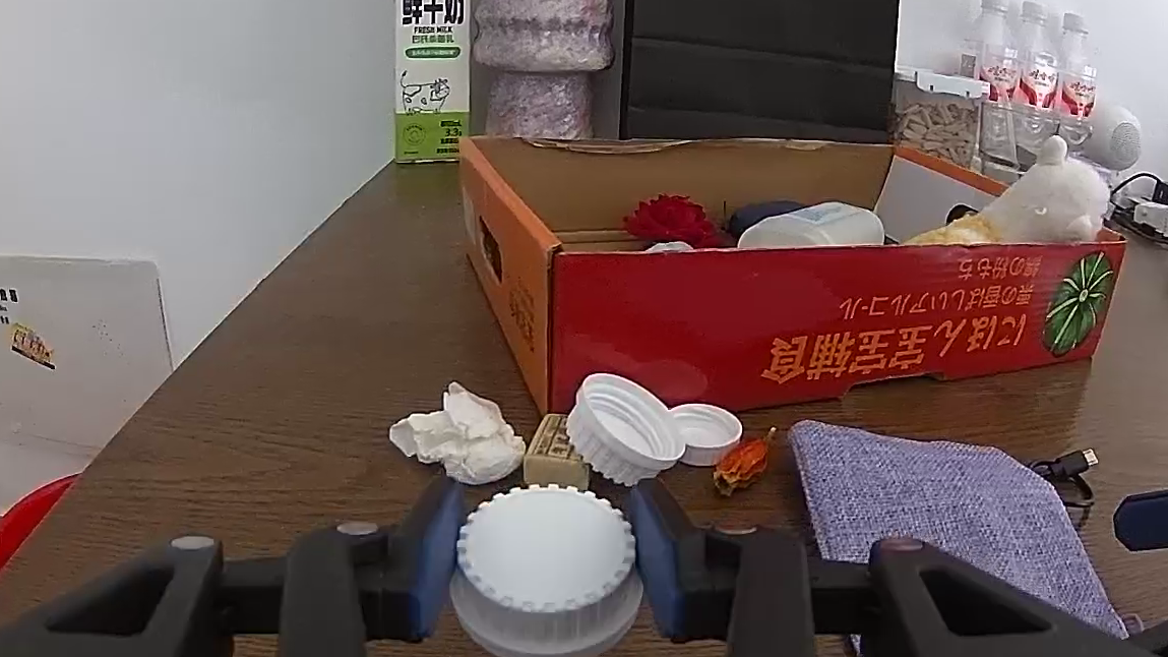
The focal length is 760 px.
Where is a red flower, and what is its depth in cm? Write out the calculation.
Pixel: (665, 218)
Edge pixels: (629, 215), (713, 224)
Size in the image = √((713 − 629)² + (224 − 215)²) = 84 px
Actual size ≈ 5.3 cm
Distance from the camera = focal length × actual size / size in the image = 760 × 5.3 / 84 = 48.0 cm
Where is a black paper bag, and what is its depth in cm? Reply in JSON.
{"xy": [760, 6], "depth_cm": 64.3}
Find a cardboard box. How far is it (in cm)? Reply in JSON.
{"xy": [727, 327], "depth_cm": 27.7}
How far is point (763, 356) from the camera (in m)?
0.288
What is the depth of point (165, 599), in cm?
7.5
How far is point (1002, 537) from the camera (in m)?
0.203
